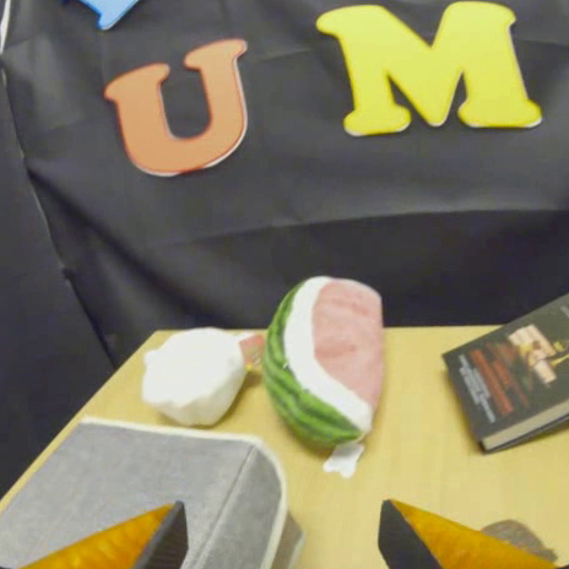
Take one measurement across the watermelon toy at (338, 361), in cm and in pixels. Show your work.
True size ≈ 13.9 cm
Edge pixels: (263, 361), (383, 361)
Apparent size = 383 - 263 = 120 px
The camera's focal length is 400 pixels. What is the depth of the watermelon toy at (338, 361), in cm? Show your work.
Depth = focal length · true size / apparent size = 400 · 13.9 / 120 = 46.3 cm
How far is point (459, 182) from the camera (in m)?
0.603
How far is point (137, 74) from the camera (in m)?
0.618
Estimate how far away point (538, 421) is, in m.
0.356
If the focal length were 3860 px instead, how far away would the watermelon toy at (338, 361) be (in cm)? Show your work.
Depth = focal length · true size / apparent size = 3860 · 13.9 / 120 = 447.1 cm
